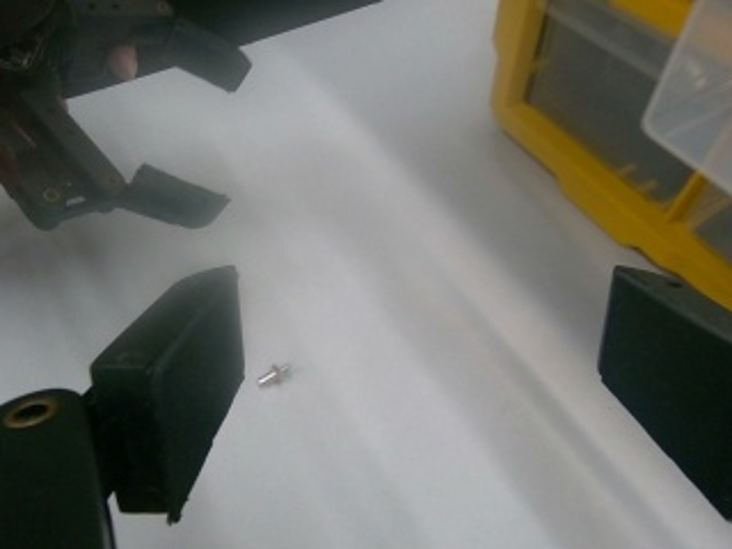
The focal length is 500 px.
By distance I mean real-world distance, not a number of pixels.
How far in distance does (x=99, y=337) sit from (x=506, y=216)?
23.4cm

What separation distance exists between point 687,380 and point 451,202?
0.766 feet

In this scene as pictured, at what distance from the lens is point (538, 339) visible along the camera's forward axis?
248 millimetres

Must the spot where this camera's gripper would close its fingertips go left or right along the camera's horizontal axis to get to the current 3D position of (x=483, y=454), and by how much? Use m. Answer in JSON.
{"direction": "right", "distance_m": 0.041}

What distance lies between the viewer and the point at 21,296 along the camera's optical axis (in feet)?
0.90

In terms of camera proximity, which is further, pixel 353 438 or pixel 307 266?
pixel 307 266

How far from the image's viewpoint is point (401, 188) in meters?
0.31

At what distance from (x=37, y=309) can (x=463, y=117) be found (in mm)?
288

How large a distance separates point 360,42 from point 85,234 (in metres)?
0.26

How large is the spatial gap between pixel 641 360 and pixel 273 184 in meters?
0.26

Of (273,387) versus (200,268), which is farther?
(200,268)

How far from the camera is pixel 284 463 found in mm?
218

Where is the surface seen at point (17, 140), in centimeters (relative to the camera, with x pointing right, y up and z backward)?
(-12.7, 4.9, -18.2)

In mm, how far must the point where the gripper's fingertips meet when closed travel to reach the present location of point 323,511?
135

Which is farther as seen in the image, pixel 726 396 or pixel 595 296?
pixel 595 296

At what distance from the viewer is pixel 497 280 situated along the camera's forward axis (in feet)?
0.89

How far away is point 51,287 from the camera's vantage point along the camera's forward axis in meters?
0.28

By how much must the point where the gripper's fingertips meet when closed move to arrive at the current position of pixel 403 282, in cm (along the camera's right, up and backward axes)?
(1.0, 0.2, -15.9)

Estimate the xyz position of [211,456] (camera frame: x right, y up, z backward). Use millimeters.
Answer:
(-68, -81, -221)

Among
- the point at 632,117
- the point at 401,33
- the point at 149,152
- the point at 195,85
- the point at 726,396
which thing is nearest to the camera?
the point at 726,396

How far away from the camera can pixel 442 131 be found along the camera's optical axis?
13.42 inches

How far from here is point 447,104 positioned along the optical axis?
358 millimetres

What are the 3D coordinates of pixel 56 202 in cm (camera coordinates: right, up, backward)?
(-11.3, 2.6, -18.2)

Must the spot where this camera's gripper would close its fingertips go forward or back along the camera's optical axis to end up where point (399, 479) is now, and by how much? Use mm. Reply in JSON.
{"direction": "forward", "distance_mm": 101}

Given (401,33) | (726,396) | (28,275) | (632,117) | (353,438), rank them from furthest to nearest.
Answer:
(401,33) > (28,275) > (632,117) > (353,438) > (726,396)

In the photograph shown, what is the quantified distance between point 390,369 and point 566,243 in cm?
12.7

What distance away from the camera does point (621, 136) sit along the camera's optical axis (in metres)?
0.26
